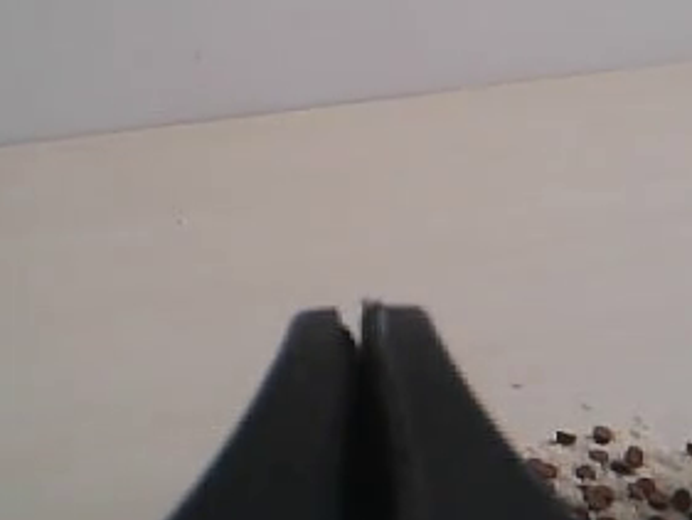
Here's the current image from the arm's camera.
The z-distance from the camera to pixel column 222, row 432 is 48.7 cm.
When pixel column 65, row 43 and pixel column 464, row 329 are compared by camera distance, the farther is pixel column 65, row 43.
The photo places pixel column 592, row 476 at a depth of 47.4 cm.
